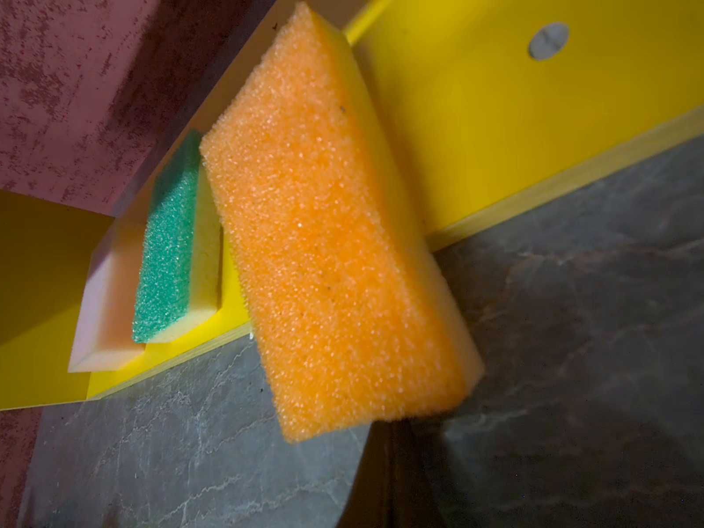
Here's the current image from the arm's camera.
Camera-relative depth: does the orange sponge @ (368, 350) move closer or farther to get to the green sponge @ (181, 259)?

farther

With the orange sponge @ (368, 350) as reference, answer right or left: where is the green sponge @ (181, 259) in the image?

left

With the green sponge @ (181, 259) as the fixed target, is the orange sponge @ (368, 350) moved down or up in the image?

up

